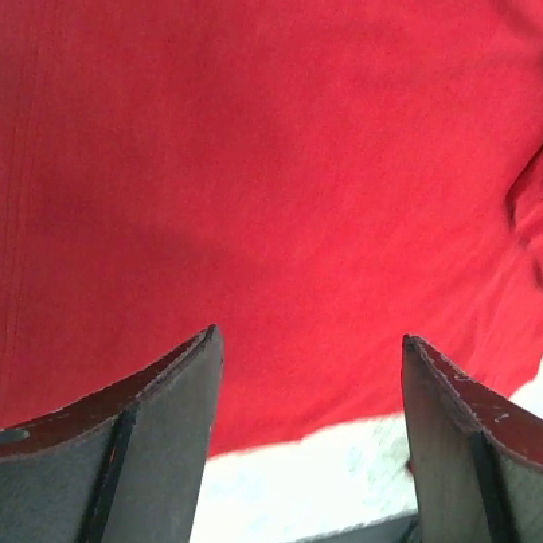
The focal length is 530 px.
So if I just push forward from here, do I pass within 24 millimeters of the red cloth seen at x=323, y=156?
no

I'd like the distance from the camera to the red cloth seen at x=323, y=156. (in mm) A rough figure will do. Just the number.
270

